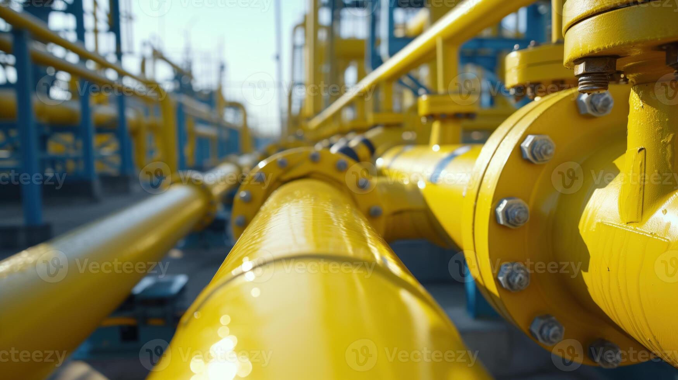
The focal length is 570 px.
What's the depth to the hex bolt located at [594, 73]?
roughly 28.6 inches
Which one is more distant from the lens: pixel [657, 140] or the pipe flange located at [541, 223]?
the pipe flange located at [541, 223]
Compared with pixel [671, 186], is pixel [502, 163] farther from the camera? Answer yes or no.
yes
